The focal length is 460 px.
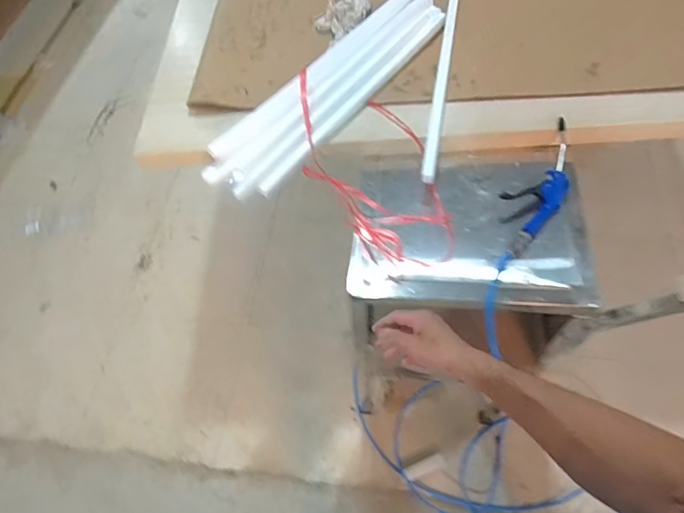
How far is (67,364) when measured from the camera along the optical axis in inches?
63.84

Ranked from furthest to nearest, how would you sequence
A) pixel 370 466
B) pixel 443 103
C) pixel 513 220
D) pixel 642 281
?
pixel 642 281, pixel 370 466, pixel 443 103, pixel 513 220

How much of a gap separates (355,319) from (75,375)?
1.035m

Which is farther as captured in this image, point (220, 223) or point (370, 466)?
point (220, 223)

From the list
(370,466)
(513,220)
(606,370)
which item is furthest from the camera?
(606,370)

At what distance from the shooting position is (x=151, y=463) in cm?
142.4

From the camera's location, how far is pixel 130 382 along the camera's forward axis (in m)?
1.592

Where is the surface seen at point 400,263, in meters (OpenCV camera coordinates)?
(0.099, 0.012, 0.795)

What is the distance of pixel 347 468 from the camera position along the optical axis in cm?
137.4

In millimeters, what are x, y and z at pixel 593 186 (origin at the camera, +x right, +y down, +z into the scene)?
(936, -258, 1783)

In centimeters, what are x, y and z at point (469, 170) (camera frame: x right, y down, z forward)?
(24.1, -16.2, 89.9)

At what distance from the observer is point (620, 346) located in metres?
1.578

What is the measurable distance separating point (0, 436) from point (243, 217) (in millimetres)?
1152

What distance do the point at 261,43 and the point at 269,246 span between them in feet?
2.613

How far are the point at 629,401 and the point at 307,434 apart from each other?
105.2 centimetres

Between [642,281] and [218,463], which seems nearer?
[218,463]

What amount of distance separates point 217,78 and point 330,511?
1.208 metres

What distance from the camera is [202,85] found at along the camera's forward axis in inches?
39.46

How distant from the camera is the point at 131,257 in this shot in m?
1.840

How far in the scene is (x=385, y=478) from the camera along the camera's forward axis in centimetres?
136.4

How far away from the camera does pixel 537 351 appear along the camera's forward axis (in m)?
0.916

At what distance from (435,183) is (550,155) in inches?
9.37

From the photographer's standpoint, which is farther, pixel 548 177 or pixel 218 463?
pixel 218 463
